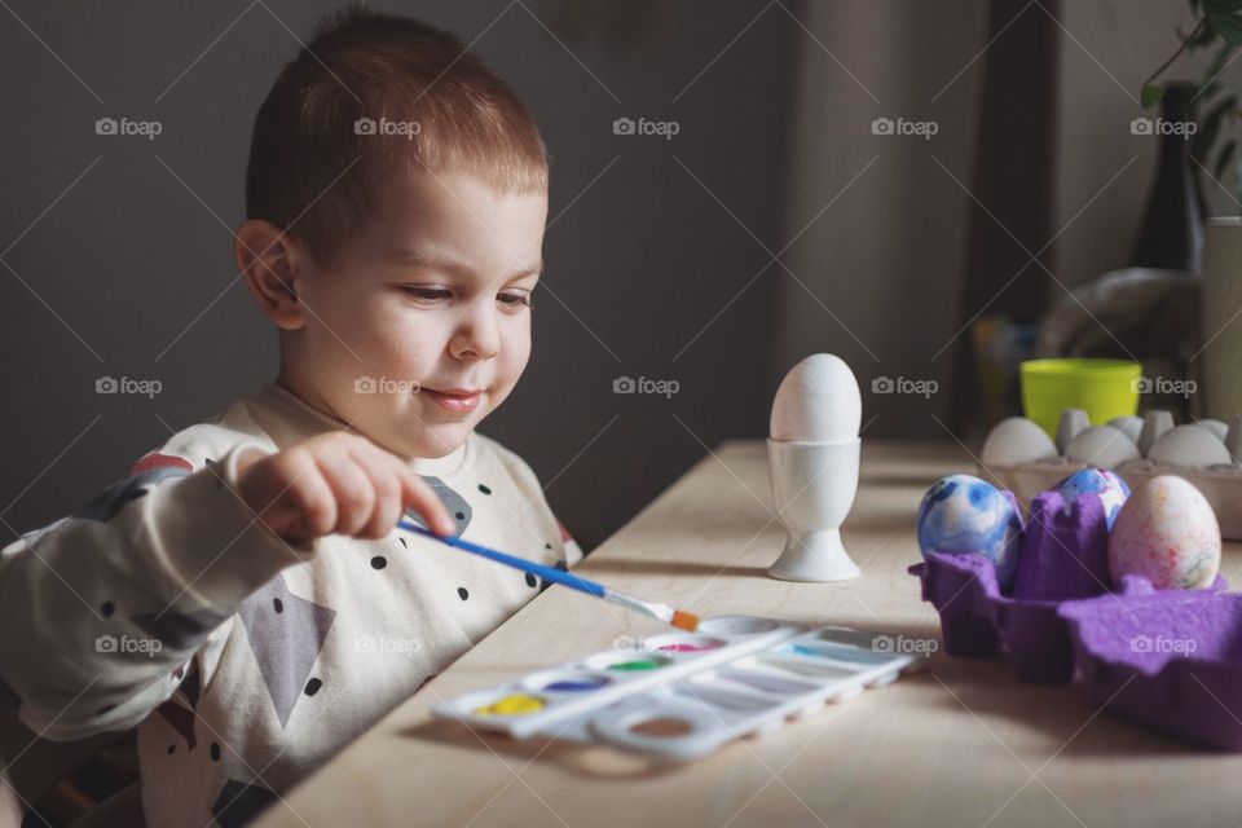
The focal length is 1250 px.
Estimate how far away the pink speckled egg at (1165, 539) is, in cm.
66.4
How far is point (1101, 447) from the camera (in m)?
0.993
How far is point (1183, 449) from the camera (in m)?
0.963
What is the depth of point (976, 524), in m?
0.701
